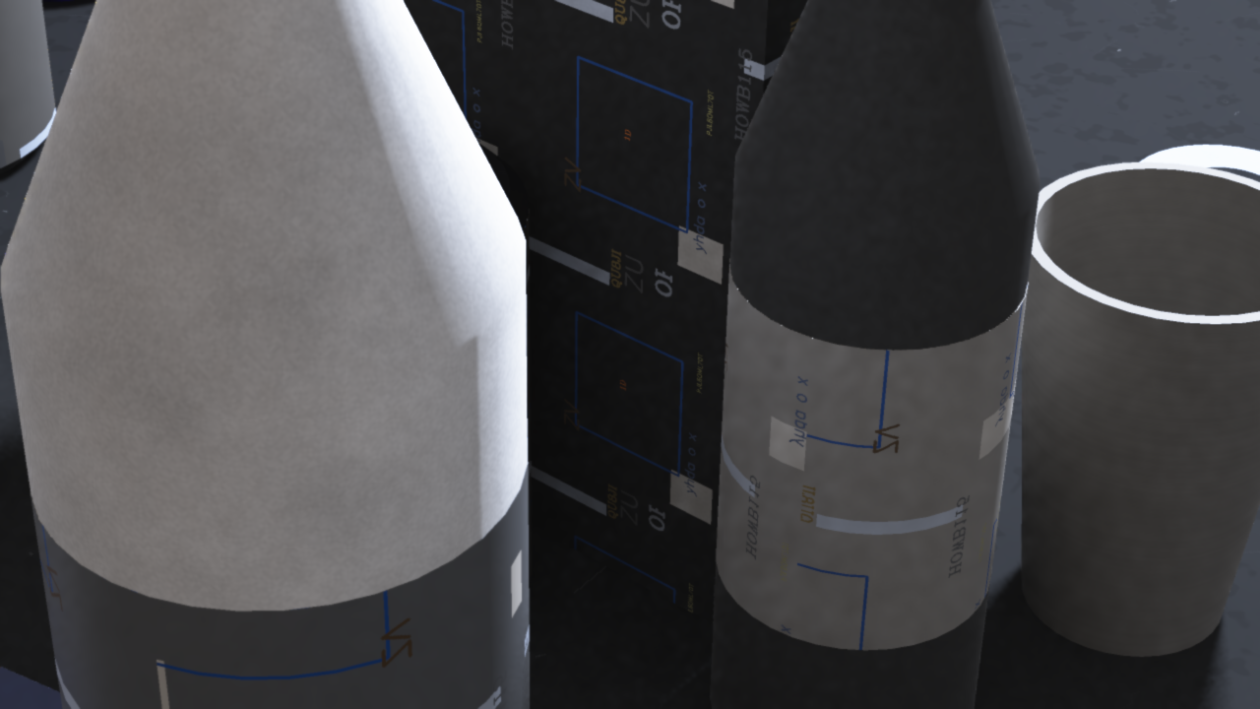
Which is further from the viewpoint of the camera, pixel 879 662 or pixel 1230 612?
pixel 1230 612

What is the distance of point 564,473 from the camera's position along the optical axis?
587mm

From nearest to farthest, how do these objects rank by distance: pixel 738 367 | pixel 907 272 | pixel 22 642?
1. pixel 907 272
2. pixel 738 367
3. pixel 22 642

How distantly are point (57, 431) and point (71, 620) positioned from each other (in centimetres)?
3.7

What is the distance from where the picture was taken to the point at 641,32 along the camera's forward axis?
50.7 centimetres

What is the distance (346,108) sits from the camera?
1.055ft

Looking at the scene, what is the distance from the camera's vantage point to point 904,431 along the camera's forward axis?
47.6 cm

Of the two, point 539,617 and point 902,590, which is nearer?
point 902,590

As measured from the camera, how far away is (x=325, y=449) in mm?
330

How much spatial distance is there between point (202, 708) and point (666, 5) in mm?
203

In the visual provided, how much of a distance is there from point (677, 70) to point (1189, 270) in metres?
0.14

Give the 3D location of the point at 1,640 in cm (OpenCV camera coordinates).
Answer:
(-14.7, 6.7, 56.6)

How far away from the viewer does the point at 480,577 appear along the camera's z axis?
1.185 feet

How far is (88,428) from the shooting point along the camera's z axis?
334 millimetres

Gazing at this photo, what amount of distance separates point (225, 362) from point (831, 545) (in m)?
0.20

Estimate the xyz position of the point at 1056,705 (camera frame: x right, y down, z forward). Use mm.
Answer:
(97, 80, 553)

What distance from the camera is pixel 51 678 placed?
55.5 centimetres

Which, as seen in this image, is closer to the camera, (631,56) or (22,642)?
(631,56)

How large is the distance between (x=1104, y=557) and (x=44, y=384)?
289mm

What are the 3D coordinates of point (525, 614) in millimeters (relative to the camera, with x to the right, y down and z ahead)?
(-17, 41, 386)

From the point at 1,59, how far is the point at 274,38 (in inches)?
17.14

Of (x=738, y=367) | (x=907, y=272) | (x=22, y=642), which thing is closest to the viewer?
(x=907, y=272)

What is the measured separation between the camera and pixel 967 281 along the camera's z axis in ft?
1.51
